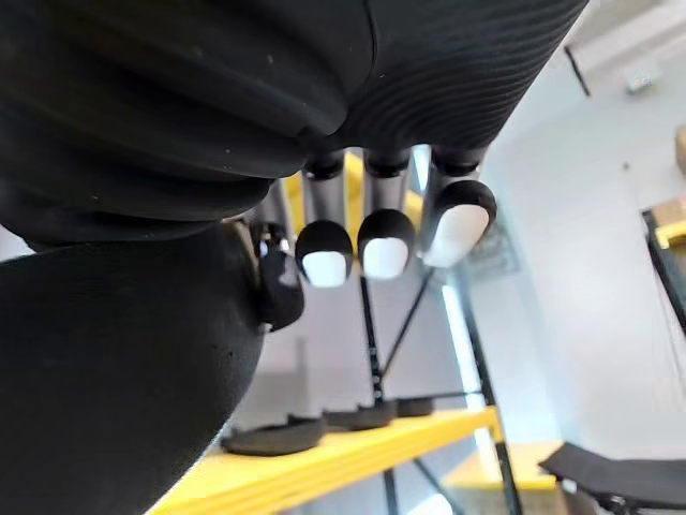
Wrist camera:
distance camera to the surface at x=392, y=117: 79 millimetres
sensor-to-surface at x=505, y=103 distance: 73 millimetres
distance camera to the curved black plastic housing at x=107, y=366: 65 millimetres
